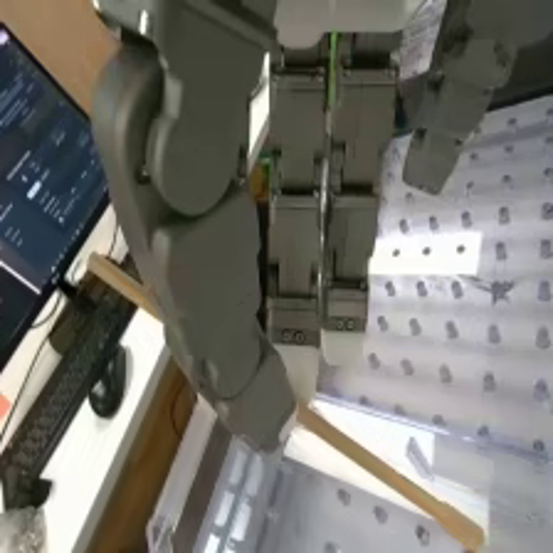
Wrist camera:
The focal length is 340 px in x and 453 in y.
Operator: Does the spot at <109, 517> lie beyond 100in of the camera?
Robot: no
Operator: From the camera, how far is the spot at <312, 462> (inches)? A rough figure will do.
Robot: 10
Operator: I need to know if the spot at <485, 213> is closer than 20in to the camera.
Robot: yes
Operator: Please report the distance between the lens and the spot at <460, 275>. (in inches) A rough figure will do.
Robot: 10
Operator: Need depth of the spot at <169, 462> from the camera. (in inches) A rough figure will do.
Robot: 58
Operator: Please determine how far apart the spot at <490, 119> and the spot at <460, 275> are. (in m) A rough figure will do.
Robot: 0.13
